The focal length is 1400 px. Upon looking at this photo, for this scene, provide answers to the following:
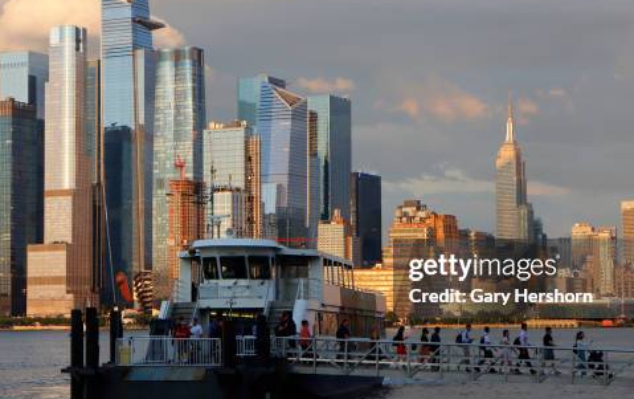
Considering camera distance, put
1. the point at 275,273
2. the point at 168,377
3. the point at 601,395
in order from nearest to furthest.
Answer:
the point at 168,377 → the point at 275,273 → the point at 601,395

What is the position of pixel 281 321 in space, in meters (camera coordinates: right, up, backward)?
(-1.30, -4.42, -50.65)

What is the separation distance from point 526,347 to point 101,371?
47.3ft

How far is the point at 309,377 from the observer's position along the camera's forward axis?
53061mm

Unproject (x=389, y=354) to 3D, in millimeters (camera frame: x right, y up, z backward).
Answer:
(2542, -5409, -48736)

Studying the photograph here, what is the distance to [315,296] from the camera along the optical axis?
54767mm

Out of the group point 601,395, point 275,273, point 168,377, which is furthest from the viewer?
point 601,395

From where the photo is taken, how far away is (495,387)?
254 feet

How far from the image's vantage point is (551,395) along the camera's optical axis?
70.5 m

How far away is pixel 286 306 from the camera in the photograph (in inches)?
2086

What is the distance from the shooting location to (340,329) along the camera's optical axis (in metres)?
53.9

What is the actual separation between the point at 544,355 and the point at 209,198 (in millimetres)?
21852

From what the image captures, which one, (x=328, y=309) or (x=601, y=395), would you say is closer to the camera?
(x=328, y=309)

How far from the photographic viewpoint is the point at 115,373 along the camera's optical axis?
46.4 metres

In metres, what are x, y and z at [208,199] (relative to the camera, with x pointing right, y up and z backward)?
(-5.21, 0.00, -66.95)

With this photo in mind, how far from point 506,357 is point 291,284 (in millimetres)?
10627

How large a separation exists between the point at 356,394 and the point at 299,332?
43.6ft

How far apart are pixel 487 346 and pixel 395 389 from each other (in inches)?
936

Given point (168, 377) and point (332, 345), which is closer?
point (168, 377)

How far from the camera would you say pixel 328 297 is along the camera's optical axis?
186 feet

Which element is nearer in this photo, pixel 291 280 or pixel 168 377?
pixel 168 377

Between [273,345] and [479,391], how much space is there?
2614cm

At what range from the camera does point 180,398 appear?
4598cm
